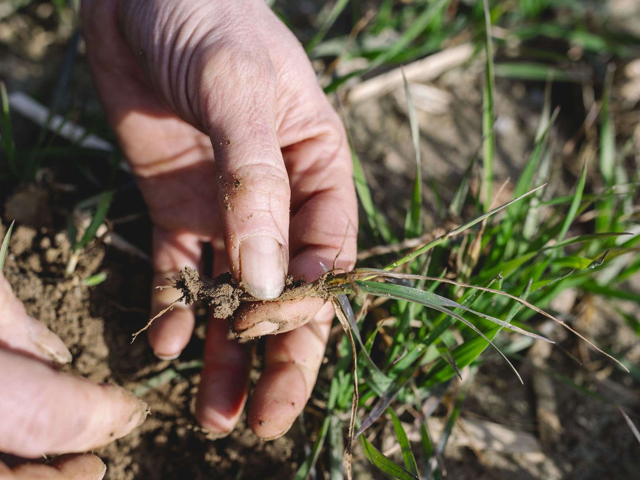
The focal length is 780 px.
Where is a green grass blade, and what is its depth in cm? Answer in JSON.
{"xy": [488, 111], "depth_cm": 25.8}
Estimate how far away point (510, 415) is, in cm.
25.8
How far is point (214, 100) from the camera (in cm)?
20.4
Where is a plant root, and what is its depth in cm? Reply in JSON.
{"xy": [231, 292], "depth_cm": 20.5}
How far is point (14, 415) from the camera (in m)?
0.164
